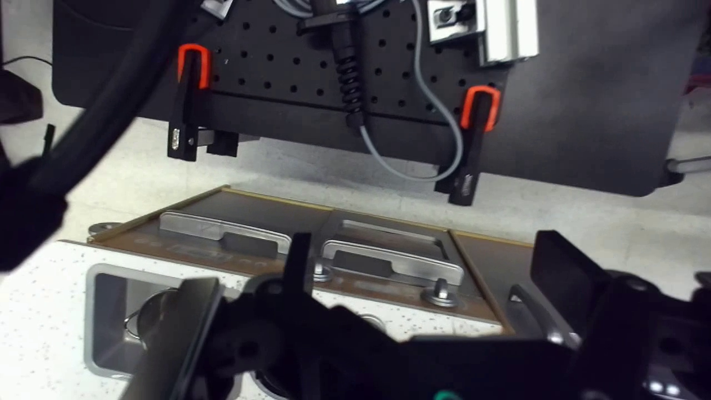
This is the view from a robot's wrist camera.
Q: Find the distance between point [492, 207] and the camera. Tell me briefly.
A: That's 105.2 centimeters.
Q: Which one is closer up, point [65, 250] or point [385, 103]? Tell me briefly.
A: Point [385, 103] is the nearer one.
Q: What's nearer the camera in this picture, point [109, 216] or point [62, 277]? Tell me briefly.
A: Looks like point [62, 277].
Q: what depth is point [155, 170] at
Tell me briefly.
A: Close to 110.1 centimeters.
Q: What's the camera depth reading for point [606, 215]? Tell me briefly.
A: It's roughly 102.5 centimeters from the lens.
Q: What's the as-the-crow-flies distance from point [606, 215] to point [109, 216]? Tell me briefly.
A: Approximately 132.2 centimeters.
